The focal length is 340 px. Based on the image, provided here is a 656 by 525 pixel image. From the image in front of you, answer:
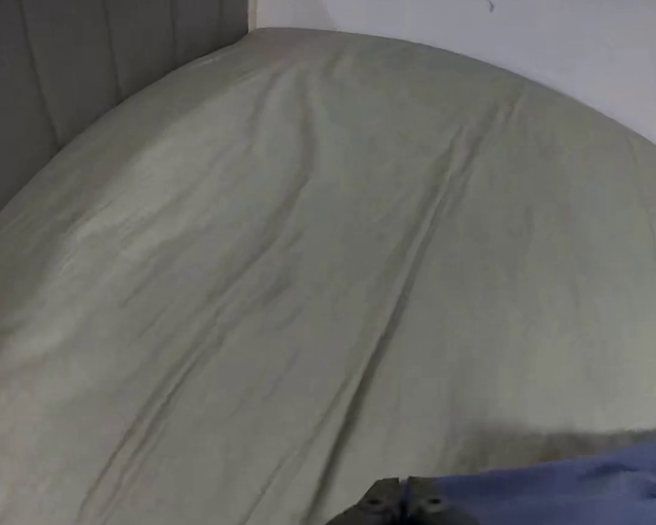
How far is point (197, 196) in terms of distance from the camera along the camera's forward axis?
0.31 meters

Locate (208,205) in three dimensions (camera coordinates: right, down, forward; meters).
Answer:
(-0.108, -0.054, 0.303)

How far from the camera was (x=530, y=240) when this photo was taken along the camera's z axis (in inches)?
11.28

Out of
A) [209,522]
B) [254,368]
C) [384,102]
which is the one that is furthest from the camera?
[384,102]

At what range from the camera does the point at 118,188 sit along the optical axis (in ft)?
1.09

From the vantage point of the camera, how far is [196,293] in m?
0.24

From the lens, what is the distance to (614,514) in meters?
0.12

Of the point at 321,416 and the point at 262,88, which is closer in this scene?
the point at 321,416

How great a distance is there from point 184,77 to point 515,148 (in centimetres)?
55.9

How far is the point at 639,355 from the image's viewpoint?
205 mm

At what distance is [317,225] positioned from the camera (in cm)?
28.4

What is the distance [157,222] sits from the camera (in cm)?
29.2

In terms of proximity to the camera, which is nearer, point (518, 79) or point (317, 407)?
point (317, 407)

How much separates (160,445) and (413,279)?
0.20 meters

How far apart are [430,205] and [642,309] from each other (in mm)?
240

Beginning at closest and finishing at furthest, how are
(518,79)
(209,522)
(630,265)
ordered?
1. (209,522)
2. (630,265)
3. (518,79)

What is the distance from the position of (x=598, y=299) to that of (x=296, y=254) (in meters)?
0.27

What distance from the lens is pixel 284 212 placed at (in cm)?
29.4

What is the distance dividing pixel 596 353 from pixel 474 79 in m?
0.60

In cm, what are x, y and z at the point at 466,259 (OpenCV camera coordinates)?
(11.1, -0.5, 26.4)

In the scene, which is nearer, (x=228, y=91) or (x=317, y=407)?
(x=317, y=407)

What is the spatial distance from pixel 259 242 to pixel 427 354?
6.01 inches

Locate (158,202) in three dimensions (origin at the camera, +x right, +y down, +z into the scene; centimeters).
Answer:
(-16.2, -6.3, 31.0)
